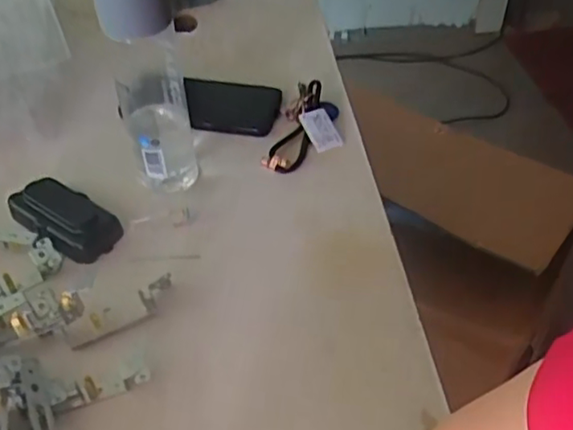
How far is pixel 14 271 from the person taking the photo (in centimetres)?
52.0

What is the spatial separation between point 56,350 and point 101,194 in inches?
7.17

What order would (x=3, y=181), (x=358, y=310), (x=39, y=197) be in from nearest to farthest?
1. (x=358, y=310)
2. (x=39, y=197)
3. (x=3, y=181)

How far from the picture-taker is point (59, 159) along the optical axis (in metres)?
0.621

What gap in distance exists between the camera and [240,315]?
49.1 cm

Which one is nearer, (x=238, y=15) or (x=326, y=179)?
(x=326, y=179)

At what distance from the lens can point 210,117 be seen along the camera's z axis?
0.661 meters

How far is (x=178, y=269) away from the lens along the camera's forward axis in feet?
1.678

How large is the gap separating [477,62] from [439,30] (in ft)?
0.691

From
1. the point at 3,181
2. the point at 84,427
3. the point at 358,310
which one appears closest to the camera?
the point at 84,427

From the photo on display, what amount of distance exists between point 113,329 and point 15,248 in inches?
5.04

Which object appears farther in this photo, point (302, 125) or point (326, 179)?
point (302, 125)

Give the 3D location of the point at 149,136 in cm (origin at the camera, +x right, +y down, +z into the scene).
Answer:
(-12.0, -6.9, 54.0)

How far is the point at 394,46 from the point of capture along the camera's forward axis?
2.488 meters

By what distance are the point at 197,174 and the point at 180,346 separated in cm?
20.1

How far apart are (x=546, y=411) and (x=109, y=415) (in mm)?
283

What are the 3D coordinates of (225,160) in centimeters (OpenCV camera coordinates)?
(-6.1, -5.4, 61.3)

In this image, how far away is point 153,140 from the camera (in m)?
0.531

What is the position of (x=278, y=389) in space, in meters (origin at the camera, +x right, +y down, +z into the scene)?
(-0.006, 0.124, 0.439)

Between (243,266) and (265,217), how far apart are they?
2.13 inches

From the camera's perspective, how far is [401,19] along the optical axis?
2.424m

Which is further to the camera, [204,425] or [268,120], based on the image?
[268,120]

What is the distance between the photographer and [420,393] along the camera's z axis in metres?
0.433
